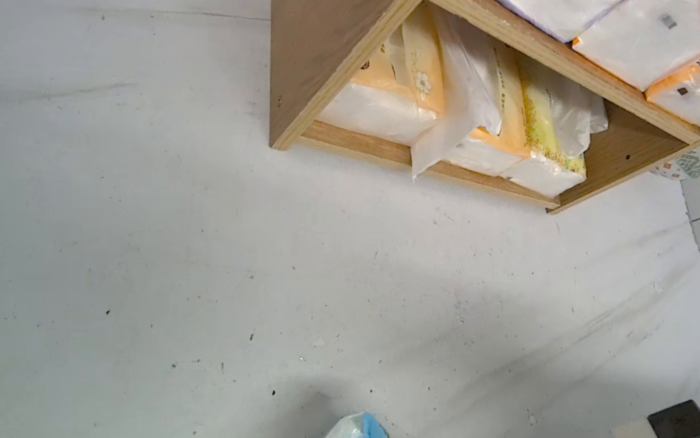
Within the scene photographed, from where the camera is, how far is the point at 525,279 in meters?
0.45

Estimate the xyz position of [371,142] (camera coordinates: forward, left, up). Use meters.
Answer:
(0.366, -0.020, 0.055)

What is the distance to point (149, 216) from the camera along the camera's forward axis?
289 mm

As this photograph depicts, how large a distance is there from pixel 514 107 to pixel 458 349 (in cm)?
19.6

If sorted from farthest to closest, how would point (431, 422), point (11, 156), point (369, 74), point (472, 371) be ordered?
point (472, 371) → point (431, 422) → point (369, 74) → point (11, 156)

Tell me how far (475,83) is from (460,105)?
0.79 inches

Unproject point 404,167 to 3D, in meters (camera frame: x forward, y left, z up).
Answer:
(0.385, -0.048, 0.039)

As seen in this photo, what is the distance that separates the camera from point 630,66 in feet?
0.92

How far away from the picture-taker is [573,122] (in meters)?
0.42

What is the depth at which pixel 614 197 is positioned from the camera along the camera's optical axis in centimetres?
60.8

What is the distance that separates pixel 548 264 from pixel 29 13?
0.45 metres

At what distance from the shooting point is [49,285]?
0.26 m

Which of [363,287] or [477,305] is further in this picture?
[477,305]

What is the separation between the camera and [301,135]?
1.106 feet

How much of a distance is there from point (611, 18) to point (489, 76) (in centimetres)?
13.5

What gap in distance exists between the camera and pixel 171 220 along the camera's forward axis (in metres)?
0.29

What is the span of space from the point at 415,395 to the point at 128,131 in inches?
9.58

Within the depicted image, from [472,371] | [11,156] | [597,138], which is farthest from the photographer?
[597,138]

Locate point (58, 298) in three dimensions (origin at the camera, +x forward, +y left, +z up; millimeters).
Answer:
(256, 135, -35)

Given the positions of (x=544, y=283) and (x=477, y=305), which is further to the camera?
(x=544, y=283)

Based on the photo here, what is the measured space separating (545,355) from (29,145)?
40.9cm

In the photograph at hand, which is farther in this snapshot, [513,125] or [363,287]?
[513,125]

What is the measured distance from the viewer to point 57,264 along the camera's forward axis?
0.852 ft
